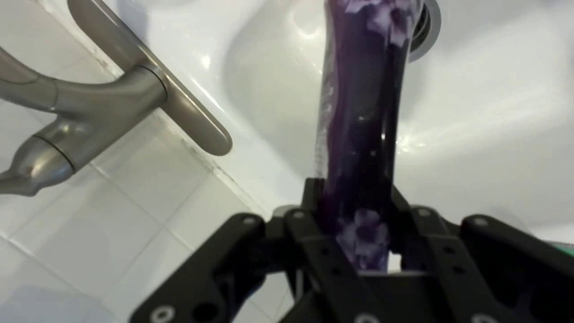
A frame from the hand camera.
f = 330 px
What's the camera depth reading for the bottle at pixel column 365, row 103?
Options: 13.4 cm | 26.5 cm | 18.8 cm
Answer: 13.4 cm
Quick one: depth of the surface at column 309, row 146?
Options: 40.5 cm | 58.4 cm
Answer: 40.5 cm
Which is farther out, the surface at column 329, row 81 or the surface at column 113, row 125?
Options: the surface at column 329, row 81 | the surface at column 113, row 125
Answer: the surface at column 113, row 125
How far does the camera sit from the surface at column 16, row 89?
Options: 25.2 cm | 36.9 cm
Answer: 25.2 cm
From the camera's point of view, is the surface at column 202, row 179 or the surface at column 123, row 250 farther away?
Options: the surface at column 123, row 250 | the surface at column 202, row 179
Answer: the surface at column 202, row 179
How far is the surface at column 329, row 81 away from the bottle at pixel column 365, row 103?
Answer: 1.9 cm
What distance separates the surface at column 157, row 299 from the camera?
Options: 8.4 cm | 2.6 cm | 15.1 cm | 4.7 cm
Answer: 8.4 cm
